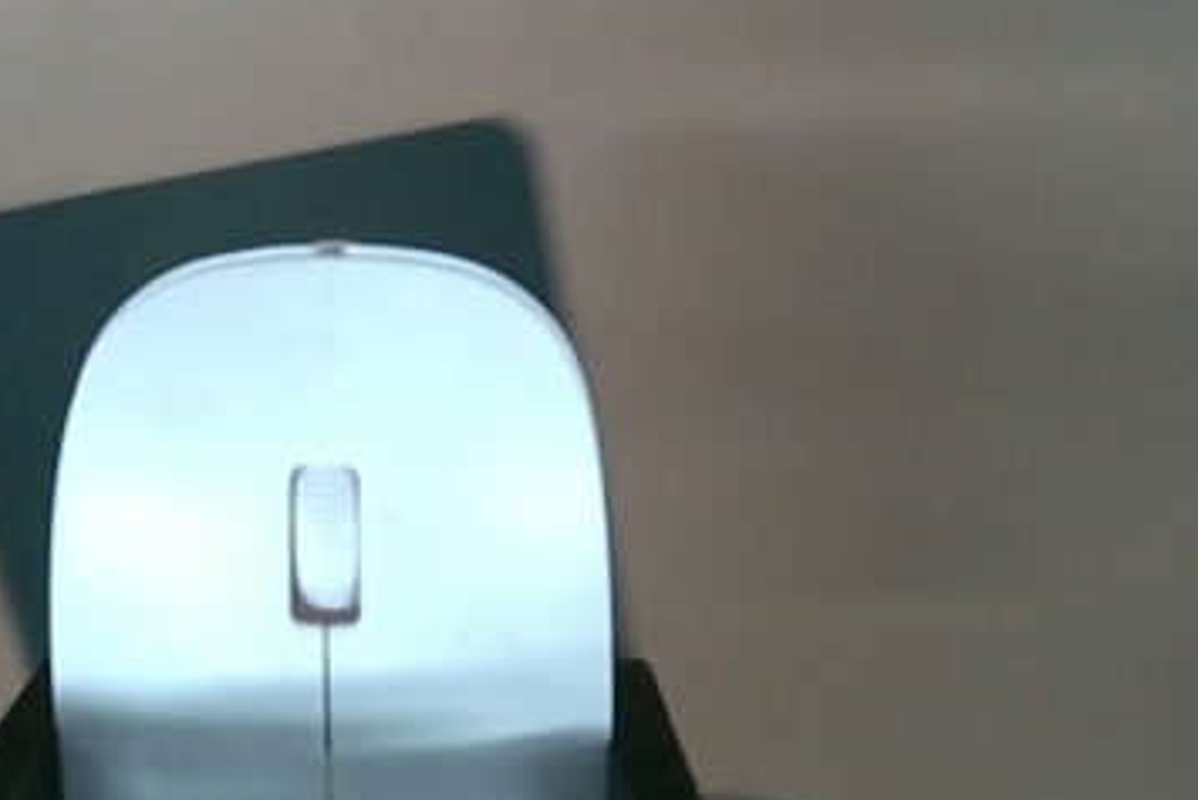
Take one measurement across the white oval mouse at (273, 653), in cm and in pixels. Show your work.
Actual size ≈ 5.5 cm
Edges: (52, 653), (612, 653)
Size in pixels = 612 − 52 = 560 px
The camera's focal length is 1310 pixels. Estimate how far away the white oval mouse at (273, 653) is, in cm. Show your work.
Distance = focal length × actual size ÷ size in pixels = 1310 × 5.5 ÷ 560 = 12.9 cm
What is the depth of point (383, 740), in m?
0.13
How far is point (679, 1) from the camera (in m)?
0.30
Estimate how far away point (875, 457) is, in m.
0.32
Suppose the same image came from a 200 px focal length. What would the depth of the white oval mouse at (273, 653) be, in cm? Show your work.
Distance = focal length × actual size ÷ size in pixels = 200 × 5.5 ÷ 560 = 2.0 cm
